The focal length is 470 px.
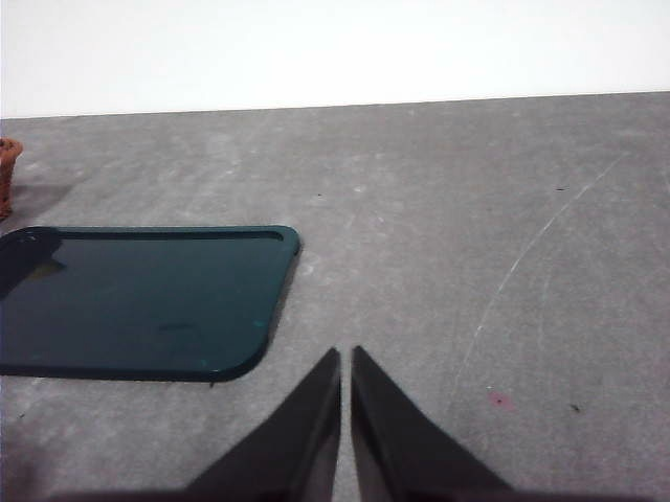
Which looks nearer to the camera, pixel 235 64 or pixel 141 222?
pixel 141 222

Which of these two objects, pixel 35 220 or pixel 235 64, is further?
pixel 235 64

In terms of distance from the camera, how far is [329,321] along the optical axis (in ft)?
1.007

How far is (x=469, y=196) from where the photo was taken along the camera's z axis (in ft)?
1.426

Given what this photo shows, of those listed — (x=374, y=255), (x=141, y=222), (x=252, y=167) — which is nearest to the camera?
(x=374, y=255)

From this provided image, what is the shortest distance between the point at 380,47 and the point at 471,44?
0.119 meters

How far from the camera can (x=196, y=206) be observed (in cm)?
45.6

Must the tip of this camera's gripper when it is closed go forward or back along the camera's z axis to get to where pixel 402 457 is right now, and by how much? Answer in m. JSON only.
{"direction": "back", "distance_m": 0.050}

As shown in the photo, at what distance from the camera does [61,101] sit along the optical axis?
0.721 m

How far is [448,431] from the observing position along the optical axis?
9.24 inches

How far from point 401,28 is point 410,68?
0.051 m

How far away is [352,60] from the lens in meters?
0.645

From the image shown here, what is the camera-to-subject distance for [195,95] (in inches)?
27.34

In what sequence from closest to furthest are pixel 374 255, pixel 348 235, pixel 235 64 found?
pixel 374 255 → pixel 348 235 → pixel 235 64

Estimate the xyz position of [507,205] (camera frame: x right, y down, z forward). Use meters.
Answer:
(0.144, -0.039, 0.417)

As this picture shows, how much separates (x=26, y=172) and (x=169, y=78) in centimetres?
23.4

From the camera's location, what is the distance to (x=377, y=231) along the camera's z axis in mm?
395

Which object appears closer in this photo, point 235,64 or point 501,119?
point 501,119

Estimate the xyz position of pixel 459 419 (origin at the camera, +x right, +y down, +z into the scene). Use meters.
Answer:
(0.059, 0.086, 0.239)

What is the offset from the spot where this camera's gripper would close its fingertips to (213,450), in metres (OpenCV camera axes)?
(-0.066, 0.070, 0.112)

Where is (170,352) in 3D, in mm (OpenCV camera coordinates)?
(-105, 63, 289)

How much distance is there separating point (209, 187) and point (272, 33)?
27.4cm

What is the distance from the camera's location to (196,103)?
70.0 centimetres

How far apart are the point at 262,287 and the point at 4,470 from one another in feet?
0.569

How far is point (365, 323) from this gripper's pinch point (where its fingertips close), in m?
0.182

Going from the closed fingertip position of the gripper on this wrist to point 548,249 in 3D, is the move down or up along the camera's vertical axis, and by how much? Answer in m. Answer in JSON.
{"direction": "up", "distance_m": 0.030}

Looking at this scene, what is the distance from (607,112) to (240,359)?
1.809 ft
